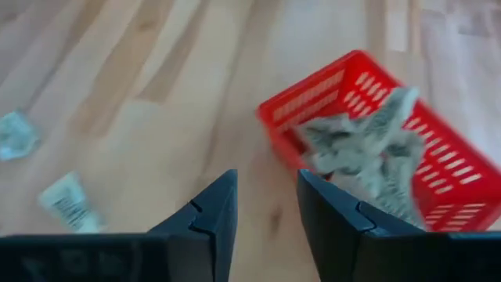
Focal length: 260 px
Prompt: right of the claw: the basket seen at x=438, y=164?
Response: yes

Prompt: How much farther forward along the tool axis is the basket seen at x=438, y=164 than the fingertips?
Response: about 8.6 centimeters

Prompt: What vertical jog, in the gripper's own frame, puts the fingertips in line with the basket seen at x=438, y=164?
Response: 3.3 centimeters down

